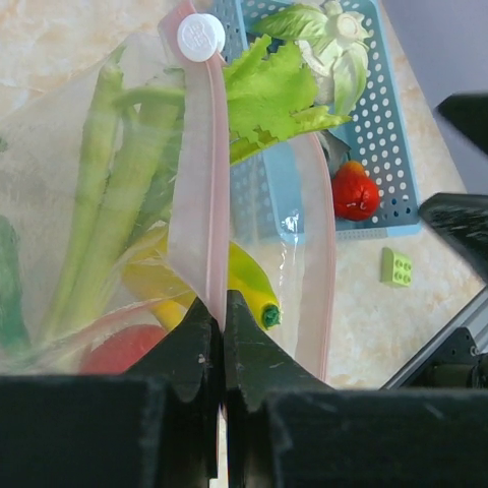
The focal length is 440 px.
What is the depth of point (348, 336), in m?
0.530
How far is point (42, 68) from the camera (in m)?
0.412
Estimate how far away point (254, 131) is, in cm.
17.6
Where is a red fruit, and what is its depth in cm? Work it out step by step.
Position in the image: (355, 190)
Edge pixels: (353, 160), (358, 220)
Size in pixels = √((358 - 353)² + (220 - 160)²) = 60 px
Real size ≈ 7.6 cm
Depth = focal length × real size / size in pixels = 440 × 7.6 / 60 = 55.7 cm
